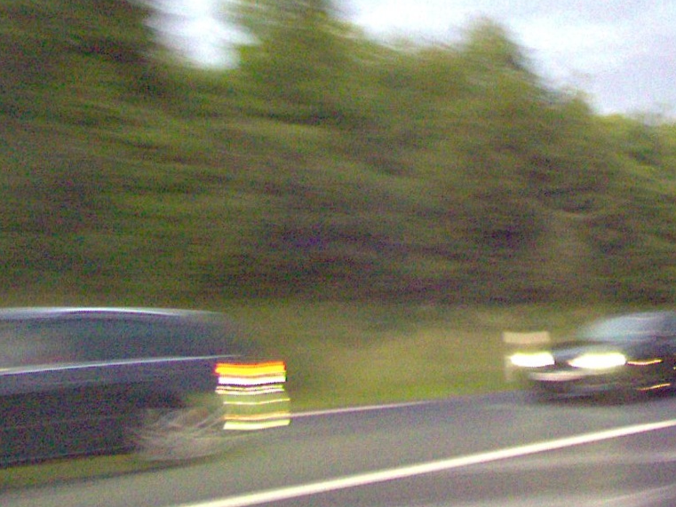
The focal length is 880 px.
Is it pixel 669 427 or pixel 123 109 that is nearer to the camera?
pixel 669 427

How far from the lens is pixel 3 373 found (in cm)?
744

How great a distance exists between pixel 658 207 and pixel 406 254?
46.0ft

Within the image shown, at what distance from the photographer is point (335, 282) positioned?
21547 mm

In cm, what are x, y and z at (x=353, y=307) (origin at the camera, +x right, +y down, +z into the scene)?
(39, 122, 2077)

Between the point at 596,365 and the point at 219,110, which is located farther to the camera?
the point at 219,110

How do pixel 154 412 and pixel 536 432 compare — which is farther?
pixel 536 432

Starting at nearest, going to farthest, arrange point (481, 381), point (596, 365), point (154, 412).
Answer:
1. point (154, 412)
2. point (596, 365)
3. point (481, 381)

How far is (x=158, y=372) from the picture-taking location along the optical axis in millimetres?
8347

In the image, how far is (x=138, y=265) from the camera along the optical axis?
18527mm

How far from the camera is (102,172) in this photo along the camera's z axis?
18.5m

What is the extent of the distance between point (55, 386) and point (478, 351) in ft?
43.9

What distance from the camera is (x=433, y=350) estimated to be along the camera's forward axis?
63.4 ft

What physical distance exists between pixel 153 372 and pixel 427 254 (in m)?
14.6

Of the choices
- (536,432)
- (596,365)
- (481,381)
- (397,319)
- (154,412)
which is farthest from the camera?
(397,319)

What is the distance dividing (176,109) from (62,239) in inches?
224

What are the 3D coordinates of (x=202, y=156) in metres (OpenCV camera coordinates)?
(-2.98, -2.08, 20.65)

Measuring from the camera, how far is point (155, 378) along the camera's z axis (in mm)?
8279

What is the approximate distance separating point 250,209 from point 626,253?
599 inches

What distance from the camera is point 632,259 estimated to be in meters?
29.5

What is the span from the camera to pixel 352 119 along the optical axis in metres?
24.5

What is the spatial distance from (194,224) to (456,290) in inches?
303

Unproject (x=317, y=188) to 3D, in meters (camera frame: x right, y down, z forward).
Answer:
(-0.41, -1.44, 20.77)
